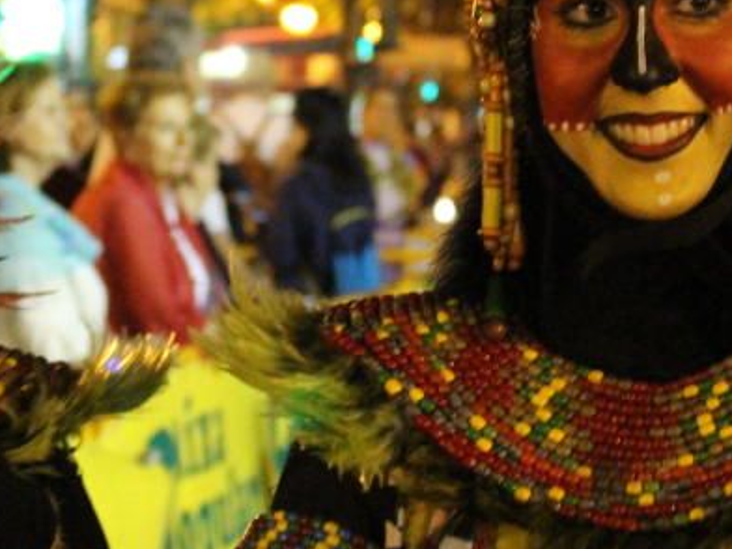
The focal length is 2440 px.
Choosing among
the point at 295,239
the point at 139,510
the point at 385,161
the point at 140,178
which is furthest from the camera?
the point at 385,161

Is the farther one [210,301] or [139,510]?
[210,301]

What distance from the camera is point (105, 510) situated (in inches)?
240

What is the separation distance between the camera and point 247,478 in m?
7.37

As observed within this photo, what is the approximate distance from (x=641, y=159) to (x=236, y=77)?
123 ft

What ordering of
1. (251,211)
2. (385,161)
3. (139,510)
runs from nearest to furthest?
(139,510)
(251,211)
(385,161)

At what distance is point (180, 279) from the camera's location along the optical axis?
28.8 ft

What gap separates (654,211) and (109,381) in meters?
0.69

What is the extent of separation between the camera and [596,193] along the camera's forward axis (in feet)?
9.34

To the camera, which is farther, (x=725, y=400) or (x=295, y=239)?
(x=295, y=239)

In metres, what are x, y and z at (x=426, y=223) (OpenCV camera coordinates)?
(0.36, -0.30, 14.40)

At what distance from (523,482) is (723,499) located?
22 cm

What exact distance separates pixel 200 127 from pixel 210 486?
2.63m

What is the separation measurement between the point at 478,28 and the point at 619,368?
43 centimetres

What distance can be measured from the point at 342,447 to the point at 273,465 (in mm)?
4732

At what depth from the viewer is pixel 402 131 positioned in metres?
19.4

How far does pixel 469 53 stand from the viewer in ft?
9.77

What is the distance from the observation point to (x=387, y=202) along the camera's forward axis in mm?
16318

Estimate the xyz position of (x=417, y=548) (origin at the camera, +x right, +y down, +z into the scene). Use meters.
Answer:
(0.06, 0.32, 2.86)

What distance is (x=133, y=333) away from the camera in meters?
8.32

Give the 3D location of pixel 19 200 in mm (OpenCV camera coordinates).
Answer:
(-1020, -217, 7135)

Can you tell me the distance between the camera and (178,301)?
8.72 m

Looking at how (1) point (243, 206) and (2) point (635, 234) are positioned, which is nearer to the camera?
(2) point (635, 234)
